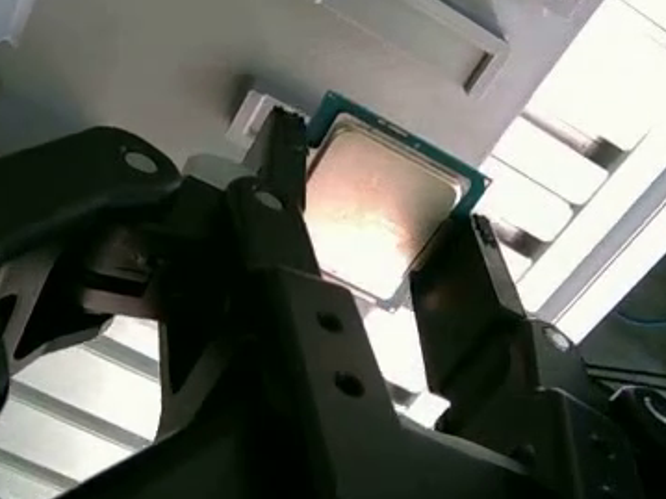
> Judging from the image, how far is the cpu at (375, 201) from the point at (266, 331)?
In the real scene, the cpu at (375, 201) and the point at (266, 331) are separated by 68 mm, point to point.
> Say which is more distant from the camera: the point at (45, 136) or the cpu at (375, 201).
Measured from the camera, the farther of the point at (45, 136) and the cpu at (375, 201) is the point at (45, 136).
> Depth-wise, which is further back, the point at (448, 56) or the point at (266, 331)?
Between the point at (448, 56) and the point at (266, 331), the object deeper in the scene is the point at (448, 56).
